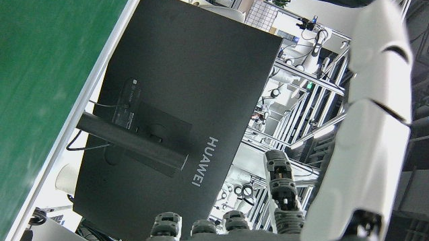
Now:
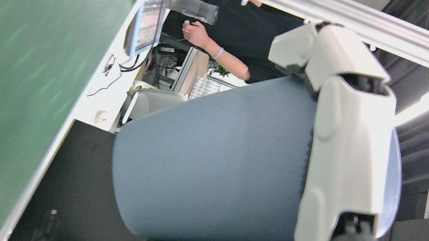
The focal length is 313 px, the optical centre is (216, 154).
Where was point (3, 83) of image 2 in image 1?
out of view
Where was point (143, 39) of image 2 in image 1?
out of view
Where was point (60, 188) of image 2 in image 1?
[140, 59]
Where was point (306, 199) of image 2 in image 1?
on the gripper
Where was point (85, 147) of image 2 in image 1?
[162, 17]
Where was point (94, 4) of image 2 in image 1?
out of view
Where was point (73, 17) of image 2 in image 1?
out of view
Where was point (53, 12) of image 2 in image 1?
out of view
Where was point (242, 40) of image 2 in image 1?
out of view
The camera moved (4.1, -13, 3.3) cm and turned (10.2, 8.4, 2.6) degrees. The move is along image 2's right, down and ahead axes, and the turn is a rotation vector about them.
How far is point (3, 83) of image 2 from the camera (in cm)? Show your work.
Same point in image 1: out of view, so can't triangulate
Depth by eye ≈ 17.2 cm
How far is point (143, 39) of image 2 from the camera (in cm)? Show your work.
Same point in image 1: out of view, so can't triangulate
Depth by eye ≈ 110.2 cm
